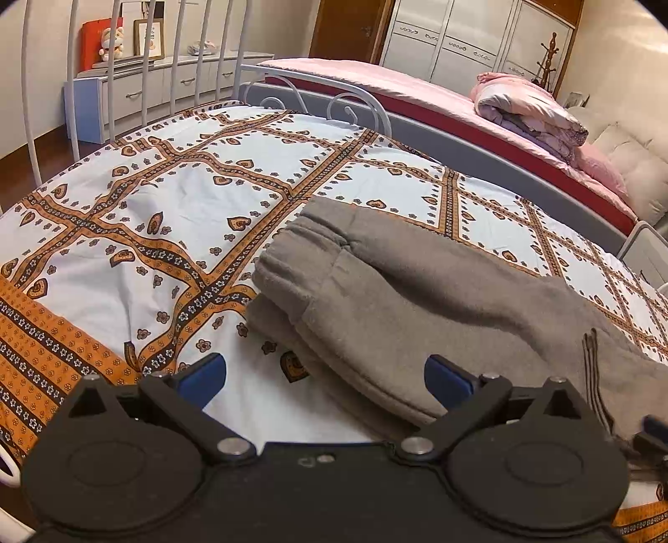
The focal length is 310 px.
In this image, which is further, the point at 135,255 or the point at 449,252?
the point at 449,252

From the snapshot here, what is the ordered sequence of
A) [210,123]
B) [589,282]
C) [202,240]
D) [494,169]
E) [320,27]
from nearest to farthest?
1. [202,240]
2. [589,282]
3. [210,123]
4. [494,169]
5. [320,27]

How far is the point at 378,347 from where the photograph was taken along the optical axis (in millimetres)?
212

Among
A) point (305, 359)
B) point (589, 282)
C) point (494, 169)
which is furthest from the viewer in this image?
point (494, 169)

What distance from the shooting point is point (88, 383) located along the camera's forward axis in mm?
73

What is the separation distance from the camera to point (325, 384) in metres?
0.20

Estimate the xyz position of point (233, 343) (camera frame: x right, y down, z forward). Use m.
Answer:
(-0.066, 0.042, 0.210)

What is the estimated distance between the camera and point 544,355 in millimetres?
245

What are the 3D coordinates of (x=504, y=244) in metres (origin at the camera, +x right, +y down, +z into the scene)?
(0.262, -0.058, 0.404)

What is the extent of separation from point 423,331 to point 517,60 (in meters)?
4.08

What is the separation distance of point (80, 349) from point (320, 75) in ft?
4.11

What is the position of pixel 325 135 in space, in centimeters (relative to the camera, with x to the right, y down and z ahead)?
(-0.2, -29.3, 56.9)

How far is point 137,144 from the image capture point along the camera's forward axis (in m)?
0.40

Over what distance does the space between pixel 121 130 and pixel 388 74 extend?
1.61 m

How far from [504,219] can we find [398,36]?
3.73m

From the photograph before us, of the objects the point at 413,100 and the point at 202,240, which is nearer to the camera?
the point at 202,240

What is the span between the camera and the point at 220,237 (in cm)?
29.7

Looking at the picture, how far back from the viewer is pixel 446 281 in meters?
0.26

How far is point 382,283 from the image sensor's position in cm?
24.0

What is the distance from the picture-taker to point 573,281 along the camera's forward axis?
0.38m

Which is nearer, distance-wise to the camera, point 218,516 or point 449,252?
point 218,516

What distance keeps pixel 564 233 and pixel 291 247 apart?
63.3cm

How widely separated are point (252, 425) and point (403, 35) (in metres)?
4.13
